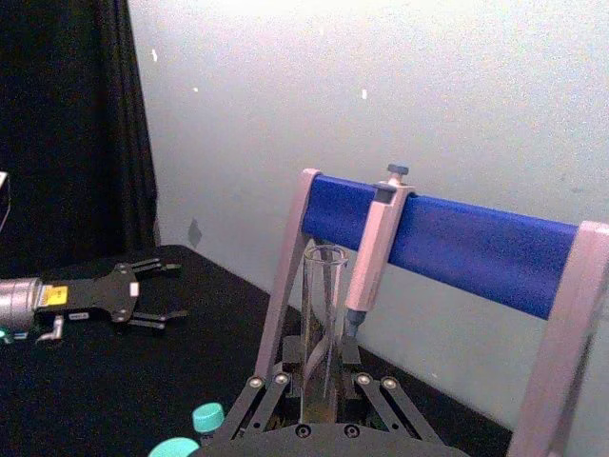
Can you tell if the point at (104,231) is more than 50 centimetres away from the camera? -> yep
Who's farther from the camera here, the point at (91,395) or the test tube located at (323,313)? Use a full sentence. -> In this photo, of the point at (91,395) and the test tube located at (323,313), the more distant one is the point at (91,395).
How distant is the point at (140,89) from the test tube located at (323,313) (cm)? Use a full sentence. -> Between the test tube located at (323,313) and the point at (140,89), the distance is 100.1 centimetres.
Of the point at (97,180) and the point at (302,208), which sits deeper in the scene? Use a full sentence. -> For the point at (97,180) versus the point at (302,208), the deeper object is the point at (97,180).
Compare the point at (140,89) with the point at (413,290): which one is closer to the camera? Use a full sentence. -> Depth-wise, of the point at (140,89) and the point at (413,290), the nearer is the point at (413,290).
